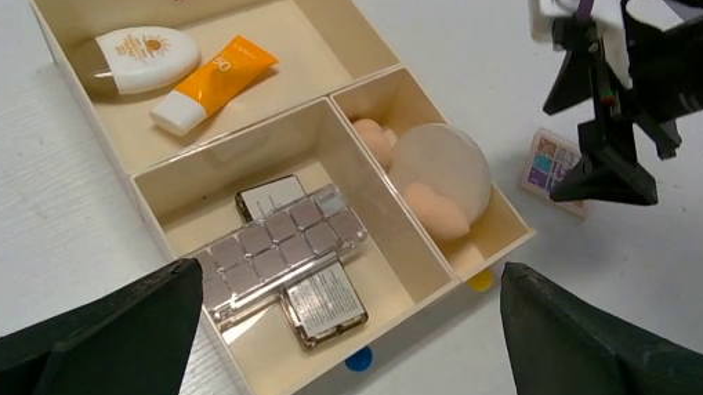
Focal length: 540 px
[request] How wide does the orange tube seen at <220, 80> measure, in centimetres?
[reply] About 3.5 cm.
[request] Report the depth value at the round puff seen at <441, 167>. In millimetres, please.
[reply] Roughly 410 mm from the viewpoint.
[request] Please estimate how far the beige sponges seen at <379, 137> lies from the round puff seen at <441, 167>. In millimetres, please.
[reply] About 55 mm.
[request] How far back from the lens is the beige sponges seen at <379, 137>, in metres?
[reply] Roughly 0.424 m.
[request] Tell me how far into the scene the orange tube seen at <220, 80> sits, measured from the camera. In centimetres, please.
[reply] Maybe 43.6 cm.
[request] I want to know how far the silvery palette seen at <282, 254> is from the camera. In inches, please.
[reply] I'd estimate 15.2 in.
